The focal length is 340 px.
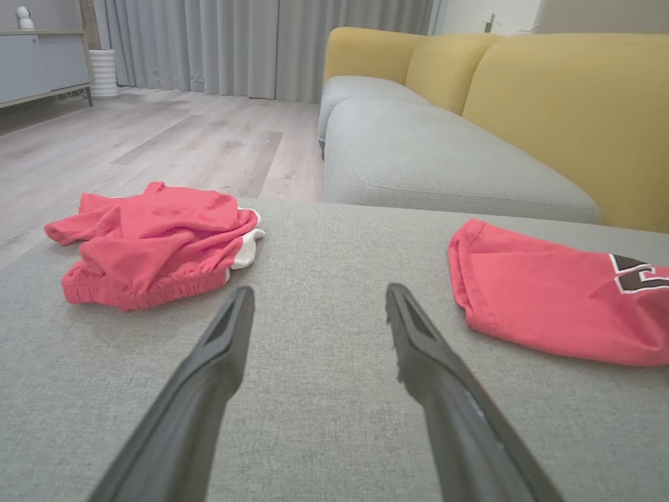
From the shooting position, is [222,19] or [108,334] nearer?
[108,334]

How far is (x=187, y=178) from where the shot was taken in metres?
1.468

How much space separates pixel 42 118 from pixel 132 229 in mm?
2684

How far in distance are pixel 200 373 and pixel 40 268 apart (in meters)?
0.334

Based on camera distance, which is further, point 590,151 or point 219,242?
point 590,151

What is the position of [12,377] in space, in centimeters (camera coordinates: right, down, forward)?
(-20.8, 8.2, 19.9)

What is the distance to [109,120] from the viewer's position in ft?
7.215

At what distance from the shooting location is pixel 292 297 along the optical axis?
0.284m

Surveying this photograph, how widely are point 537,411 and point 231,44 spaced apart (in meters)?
3.911

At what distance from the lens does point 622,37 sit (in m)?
0.861

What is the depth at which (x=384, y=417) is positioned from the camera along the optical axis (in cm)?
20.4

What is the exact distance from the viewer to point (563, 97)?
973 mm

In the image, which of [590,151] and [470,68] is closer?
[590,151]

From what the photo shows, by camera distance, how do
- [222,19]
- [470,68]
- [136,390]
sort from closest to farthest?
[136,390] < [470,68] < [222,19]

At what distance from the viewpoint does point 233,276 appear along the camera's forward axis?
0.302 meters

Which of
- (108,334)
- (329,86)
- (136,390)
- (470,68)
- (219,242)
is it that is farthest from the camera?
(329,86)

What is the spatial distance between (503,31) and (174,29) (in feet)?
9.543

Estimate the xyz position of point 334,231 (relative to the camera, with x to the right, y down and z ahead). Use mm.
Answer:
(-1, -22, 393)

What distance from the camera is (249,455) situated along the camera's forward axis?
17.9cm

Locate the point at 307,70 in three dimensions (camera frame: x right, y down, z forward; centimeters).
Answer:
(-27.2, -180.6, 346.7)

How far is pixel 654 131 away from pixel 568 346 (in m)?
0.718

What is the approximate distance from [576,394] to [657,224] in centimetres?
68.4

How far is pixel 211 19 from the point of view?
10.460 ft
